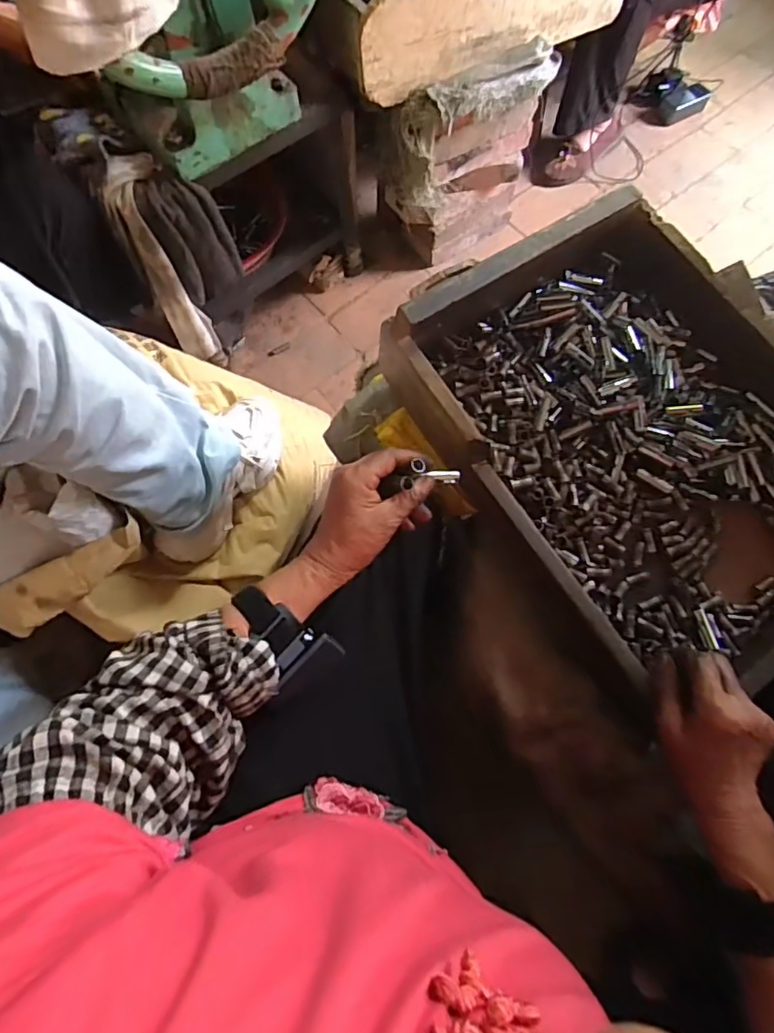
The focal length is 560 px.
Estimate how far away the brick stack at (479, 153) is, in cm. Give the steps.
Opposite edges: (541, 40), (426, 267)
Real size ≈ 48.3 cm
Size in the image = √((541 - 426)² + (267 - 40)²) = 254 px
Distance from the camera = focal length × real size / size in the image = 560 × 48.3 / 254 = 106.5 cm
